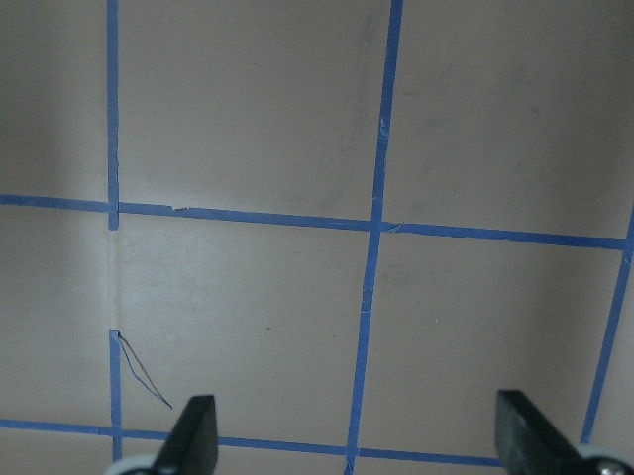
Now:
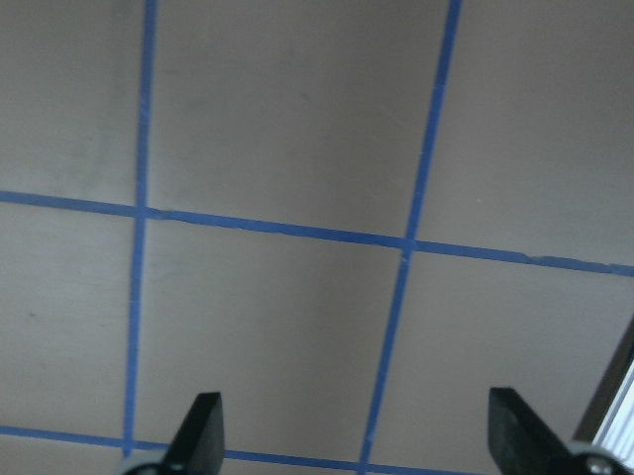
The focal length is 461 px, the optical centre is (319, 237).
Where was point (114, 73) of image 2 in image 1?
[359, 100]
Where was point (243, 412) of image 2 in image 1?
[462, 416]
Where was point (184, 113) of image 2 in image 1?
[422, 132]
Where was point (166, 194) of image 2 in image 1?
[401, 208]
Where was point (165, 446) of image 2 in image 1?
[385, 454]
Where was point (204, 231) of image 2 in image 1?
[434, 241]
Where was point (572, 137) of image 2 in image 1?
out of view
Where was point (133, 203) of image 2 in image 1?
[369, 218]
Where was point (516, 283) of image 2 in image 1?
out of view
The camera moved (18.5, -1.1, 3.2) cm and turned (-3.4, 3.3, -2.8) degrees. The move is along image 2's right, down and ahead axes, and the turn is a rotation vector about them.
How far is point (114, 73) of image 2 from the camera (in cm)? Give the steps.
In image 1: (359, 100)
Lens distortion: small
Without the rotation = (359, 100) rotated by (3.4, -3.3, 2.8) degrees = (340, 72)
Parallax in x = 340 - 114 = 226 px
Pixels from centre = 340 - 319 = 21 px
Depth = (focal length × move right - pixels from centre × move ahead) / parallax = (461 × 18.5 - 21 × 3.2) / 226 = (8528.5 - 67.2) / 226 = 8461.3 / 226 = 37.4 cm
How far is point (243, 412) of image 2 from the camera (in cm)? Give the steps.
In image 1: (462, 416)
Lens distortion: small
Without the rotation = (462, 416) rotated by (3.4, -3.3, 2.8) degrees = (423, 389)
Parallax in x = 423 - 243 = 180 px
Pixels from centre = 423 - 319 = 104 px
Depth = (focal length × move right - pixels from centre × move ahead) / parallax = (461 × 18.5 - 104 × 3.2) / 180 = (8528.5 - 332.8) / 180 = 8195.7 / 180 = 45.5 cm
